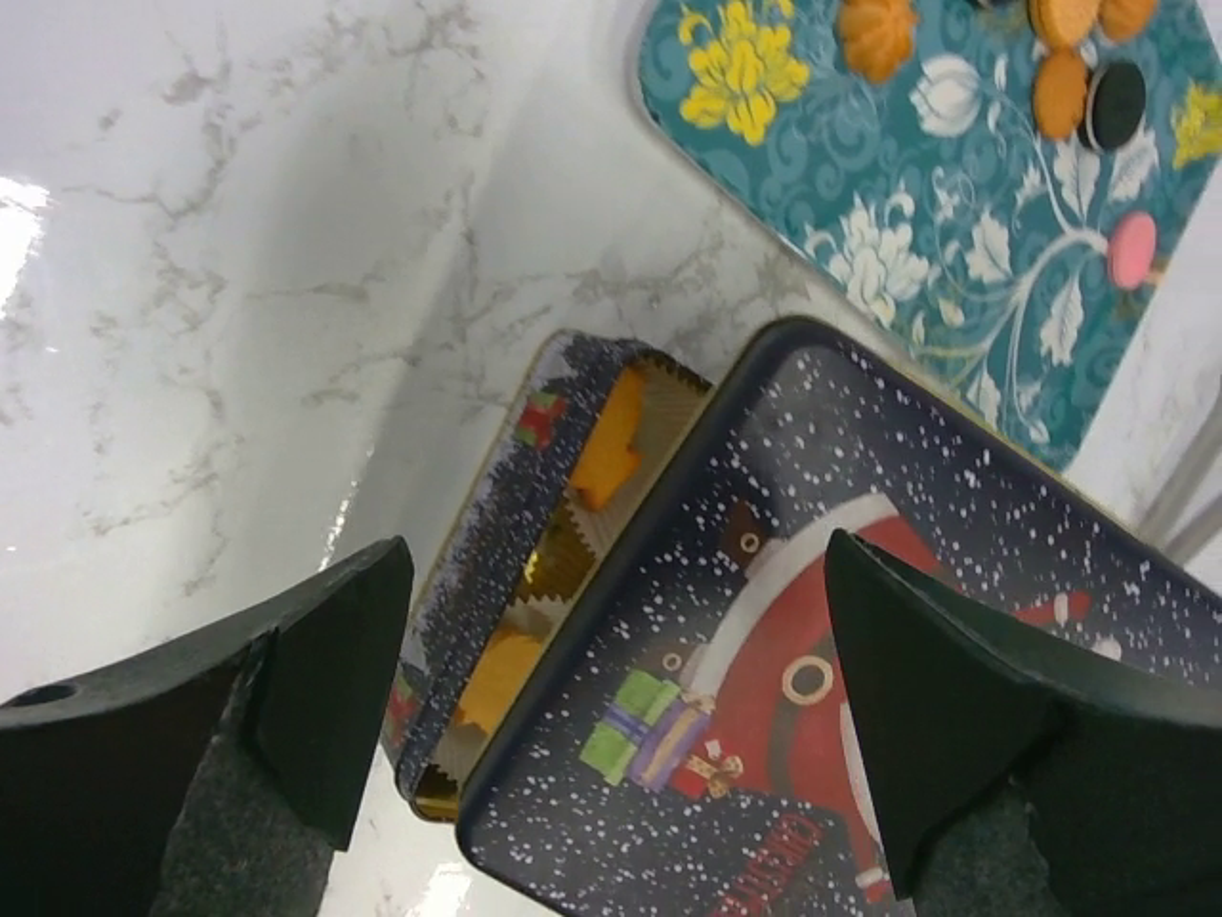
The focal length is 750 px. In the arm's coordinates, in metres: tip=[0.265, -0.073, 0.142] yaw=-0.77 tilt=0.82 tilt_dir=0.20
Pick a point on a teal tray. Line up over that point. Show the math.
Teal tray: at (957, 224)
Going straight down, the gripper lands at: (418, 440)
Error right in the picture ≈ 0.273 m
Error up in the picture ≈ 0.081 m
Picture right, in the arm's axes = (cos(yaw), sin(yaw)) = (cos(-0.77), sin(-0.77)) = (0.718, -0.696)
Picture up, in the arm's axes = (-sin(yaw), cos(yaw)) = (0.696, 0.718)
Move = error right × picture right + error up × picture up = 0.273 × (0.718, -0.696) + 0.081 × (0.696, 0.718) = (0.252, -0.132) m
Target = tip + move = (0.265, -0.073) + (0.252, -0.132) = (0.517, -0.205) m
Length of the move = √(0.252² + (-0.132)²) = 0.284 m
Already lined up (within 0.02 m)? 0.284 ≥ 0.02, so no
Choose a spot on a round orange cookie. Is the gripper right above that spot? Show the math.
Round orange cookie: at (1058, 96)
Going straight down, the gripper lands at: (418, 440)
Error right in the picture ≈ 0.335 m
Error up in the picture ≈ 0.145 m
Picture right, in the arm's axes = (cos(yaw), sin(yaw)) = (cos(-0.77), sin(-0.77)) = (0.718, -0.696)
Picture up, in the arm's axes = (-sin(yaw), cos(yaw)) = (0.696, 0.718)
Move = error right × picture right + error up × picture up = 0.335 × (0.718, -0.696) + 0.145 × (0.696, 0.718) = (0.341, -0.129) m
Target = tip + move = (0.265, -0.073) + (0.341, -0.129) = (0.606, -0.202) m
Length of the move = √(0.341² + (-0.129)²) = 0.365 m
Lined up (within 0.02 m)? 0.365 ≥ 0.02, so no
